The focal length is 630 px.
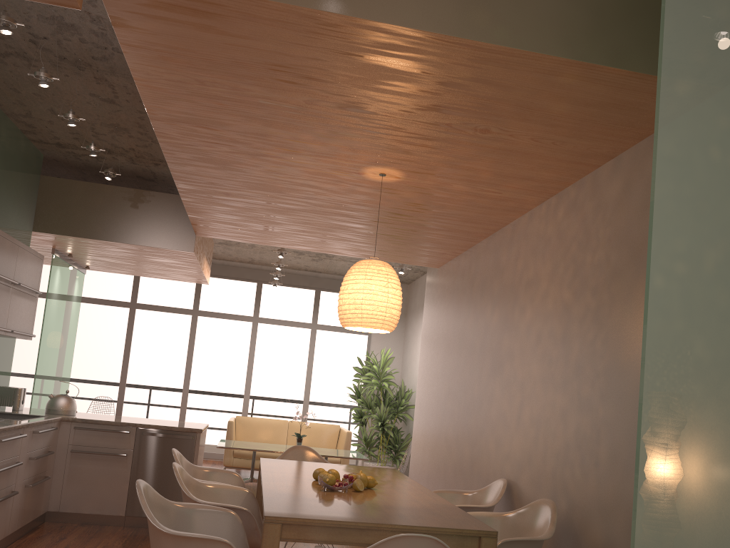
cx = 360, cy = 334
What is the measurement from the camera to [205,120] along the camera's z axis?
3.55 metres

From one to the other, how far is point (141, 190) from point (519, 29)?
482cm

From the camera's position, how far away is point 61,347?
767 centimetres

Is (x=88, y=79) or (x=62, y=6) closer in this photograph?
(x=62, y=6)

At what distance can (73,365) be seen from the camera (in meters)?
10.3

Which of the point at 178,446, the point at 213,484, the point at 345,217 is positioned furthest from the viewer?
the point at 178,446

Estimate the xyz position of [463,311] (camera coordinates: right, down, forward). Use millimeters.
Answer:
(954, -220, 5849)

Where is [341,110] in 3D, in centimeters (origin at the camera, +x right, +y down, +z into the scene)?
(-10, -116, 326)

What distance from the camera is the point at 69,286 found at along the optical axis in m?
7.70

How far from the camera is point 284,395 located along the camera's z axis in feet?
35.6

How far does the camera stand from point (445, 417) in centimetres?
602

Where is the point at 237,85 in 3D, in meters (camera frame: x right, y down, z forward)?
(-0.61, -1.23, 3.10)

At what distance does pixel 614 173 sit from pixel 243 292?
321 inches

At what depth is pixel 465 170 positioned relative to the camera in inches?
154

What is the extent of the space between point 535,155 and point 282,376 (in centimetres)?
786

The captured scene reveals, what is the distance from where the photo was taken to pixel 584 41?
259cm

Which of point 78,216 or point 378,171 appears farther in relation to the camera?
point 78,216

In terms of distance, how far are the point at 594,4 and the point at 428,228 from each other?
2.78 meters

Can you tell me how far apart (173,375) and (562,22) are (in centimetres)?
914

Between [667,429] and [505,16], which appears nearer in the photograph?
[667,429]

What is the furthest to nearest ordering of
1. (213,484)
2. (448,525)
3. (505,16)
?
(213,484) > (448,525) > (505,16)

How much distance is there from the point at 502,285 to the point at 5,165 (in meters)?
4.34

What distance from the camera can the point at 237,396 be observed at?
10732 millimetres
